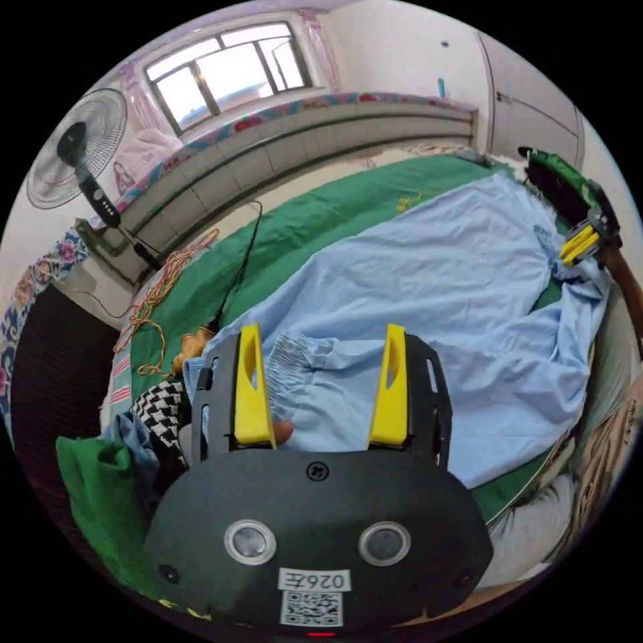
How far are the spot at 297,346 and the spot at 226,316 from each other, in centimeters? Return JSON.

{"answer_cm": 24.8}

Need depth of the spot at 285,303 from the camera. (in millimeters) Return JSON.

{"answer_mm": 338}

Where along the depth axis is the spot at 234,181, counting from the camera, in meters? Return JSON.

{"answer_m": 0.923}

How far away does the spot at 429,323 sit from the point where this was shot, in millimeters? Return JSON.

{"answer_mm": 247}

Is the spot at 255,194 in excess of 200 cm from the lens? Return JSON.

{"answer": false}

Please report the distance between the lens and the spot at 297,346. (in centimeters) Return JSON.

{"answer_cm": 24.1}

